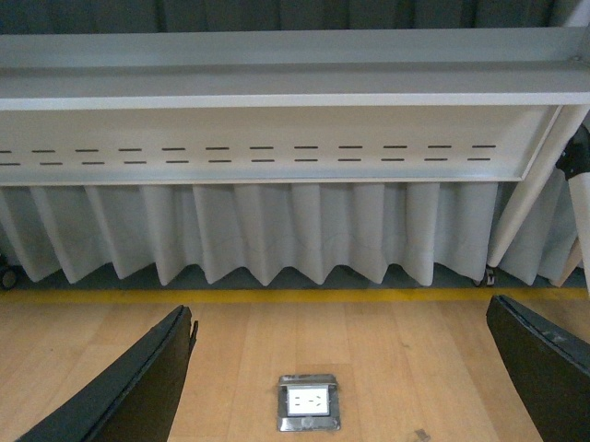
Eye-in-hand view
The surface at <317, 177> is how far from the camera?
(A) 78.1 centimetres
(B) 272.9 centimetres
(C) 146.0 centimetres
A

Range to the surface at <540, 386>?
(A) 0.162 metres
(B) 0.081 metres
B

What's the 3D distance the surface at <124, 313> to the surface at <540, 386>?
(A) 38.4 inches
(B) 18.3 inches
A

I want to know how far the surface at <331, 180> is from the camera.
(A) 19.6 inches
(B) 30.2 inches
B

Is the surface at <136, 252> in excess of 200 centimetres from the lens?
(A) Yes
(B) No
B

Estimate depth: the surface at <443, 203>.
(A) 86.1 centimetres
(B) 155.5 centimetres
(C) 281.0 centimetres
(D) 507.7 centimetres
A

